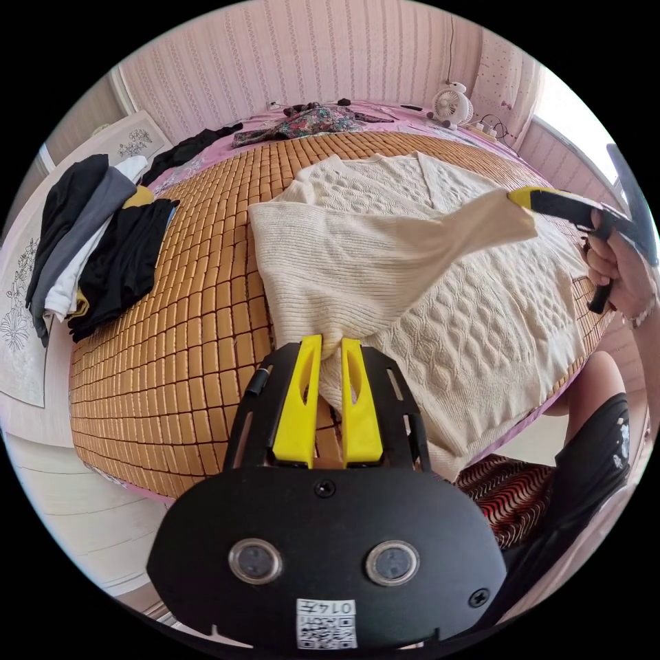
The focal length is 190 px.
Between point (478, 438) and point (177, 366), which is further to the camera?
point (177, 366)

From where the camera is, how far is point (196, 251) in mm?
322

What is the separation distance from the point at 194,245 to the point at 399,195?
45.5cm

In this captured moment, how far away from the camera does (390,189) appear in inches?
13.29

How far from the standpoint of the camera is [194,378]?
23.7cm

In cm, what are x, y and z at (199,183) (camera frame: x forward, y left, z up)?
(45.3, 47.3, 53.6)

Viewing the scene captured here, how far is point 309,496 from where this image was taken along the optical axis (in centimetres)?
4.4

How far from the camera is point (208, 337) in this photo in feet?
0.839

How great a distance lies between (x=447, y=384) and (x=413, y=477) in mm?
201

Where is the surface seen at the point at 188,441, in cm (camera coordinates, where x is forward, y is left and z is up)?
(21.0, 21.1, -15.3)

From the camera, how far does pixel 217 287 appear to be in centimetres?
27.9

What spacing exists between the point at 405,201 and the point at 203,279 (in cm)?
41.9

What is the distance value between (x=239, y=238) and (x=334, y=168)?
11.16 inches

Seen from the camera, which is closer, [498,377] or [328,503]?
[328,503]

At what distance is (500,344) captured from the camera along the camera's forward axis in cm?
21.9

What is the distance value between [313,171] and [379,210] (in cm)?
20.4

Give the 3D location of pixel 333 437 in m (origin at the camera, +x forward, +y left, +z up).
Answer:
(0.206, -0.001, -0.117)

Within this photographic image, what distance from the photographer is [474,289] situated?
24.9 centimetres

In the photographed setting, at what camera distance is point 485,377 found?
0.685ft

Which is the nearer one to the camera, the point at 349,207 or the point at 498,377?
the point at 498,377

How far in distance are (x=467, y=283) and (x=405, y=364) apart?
16.9 cm

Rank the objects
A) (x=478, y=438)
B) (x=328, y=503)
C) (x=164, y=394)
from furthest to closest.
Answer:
(x=164, y=394) > (x=478, y=438) > (x=328, y=503)

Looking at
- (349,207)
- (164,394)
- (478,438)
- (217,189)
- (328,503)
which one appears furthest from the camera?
(217,189)
